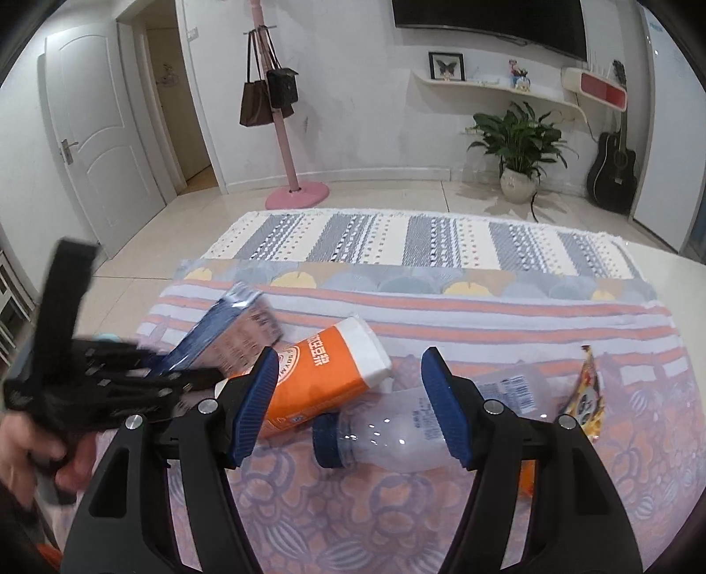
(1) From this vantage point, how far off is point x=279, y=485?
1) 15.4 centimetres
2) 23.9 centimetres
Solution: 1)
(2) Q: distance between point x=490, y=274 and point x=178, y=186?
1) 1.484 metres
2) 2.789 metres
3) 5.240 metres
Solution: 2)
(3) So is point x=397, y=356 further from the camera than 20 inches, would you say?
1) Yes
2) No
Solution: 2)
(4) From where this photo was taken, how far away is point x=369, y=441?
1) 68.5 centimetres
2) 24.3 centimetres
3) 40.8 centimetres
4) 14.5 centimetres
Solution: 4)
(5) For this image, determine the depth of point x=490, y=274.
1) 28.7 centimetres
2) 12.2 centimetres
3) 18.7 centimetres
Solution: 1)
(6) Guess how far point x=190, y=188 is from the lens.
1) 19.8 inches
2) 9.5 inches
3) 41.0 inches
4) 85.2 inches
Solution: 4)
